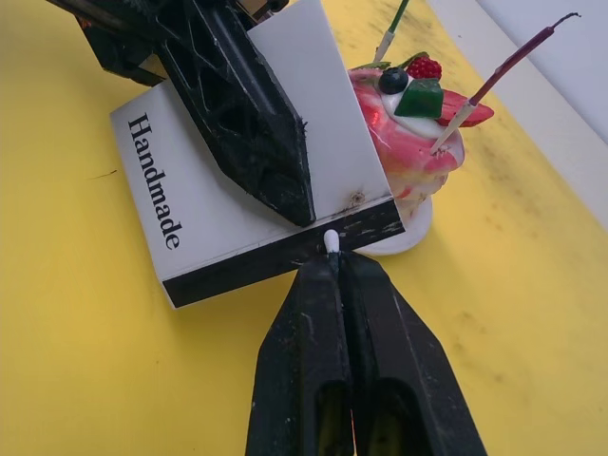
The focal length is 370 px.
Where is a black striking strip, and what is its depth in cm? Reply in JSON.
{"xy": [283, 256], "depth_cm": 12.2}
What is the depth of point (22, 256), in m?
0.152
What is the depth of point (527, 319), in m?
0.261
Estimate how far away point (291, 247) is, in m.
0.120
